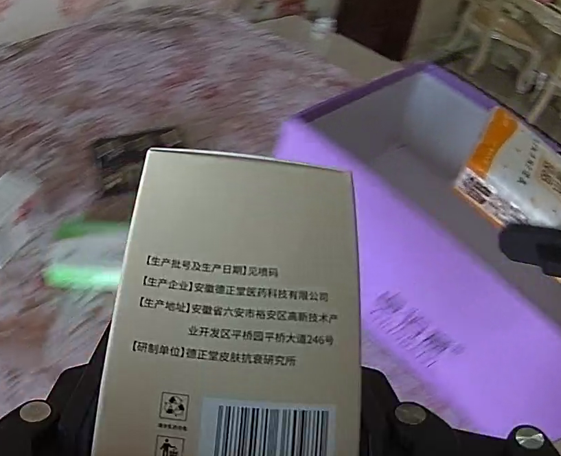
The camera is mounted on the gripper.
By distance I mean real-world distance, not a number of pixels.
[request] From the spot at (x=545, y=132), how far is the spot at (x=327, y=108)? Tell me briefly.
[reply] roughly 273.4 centimetres
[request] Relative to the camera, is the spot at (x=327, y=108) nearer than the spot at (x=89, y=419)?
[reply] no
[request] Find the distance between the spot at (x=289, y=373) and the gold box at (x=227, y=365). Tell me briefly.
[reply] They're about 1.2 centimetres apart.
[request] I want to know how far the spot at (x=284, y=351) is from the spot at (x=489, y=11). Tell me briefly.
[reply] Just about 314.8 centimetres.
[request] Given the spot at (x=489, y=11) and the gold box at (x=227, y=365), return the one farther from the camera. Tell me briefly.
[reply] The spot at (x=489, y=11).
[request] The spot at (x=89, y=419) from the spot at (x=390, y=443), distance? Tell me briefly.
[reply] roughly 5.9 centimetres
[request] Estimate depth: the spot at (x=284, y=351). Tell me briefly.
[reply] Estimated at 7.9 centimetres.
